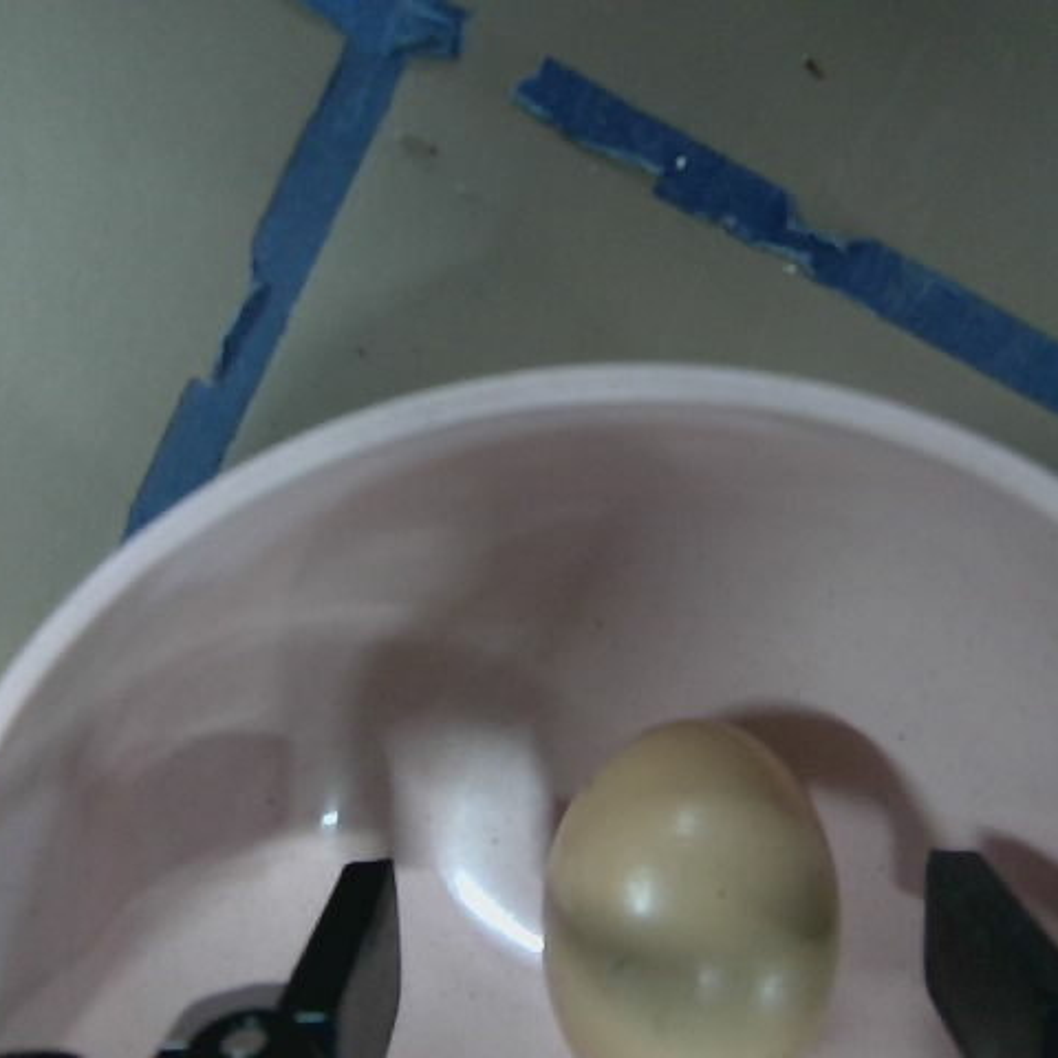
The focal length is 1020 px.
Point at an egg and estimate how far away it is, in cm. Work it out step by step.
Location: (691, 871)
Edge pixels: (547, 889), (836, 889)
Apparent size = 836 − 547 = 289 px
Actual size ≈ 4.0 cm
Distance from the camera = focal length × actual size ÷ apparent size = 1020 × 4.0 ÷ 289 = 14.1 cm
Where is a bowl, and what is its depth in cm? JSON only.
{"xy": [386, 640], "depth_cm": 15.4}
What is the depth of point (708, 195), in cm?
15.3
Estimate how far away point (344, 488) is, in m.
0.15
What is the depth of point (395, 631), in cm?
15.4
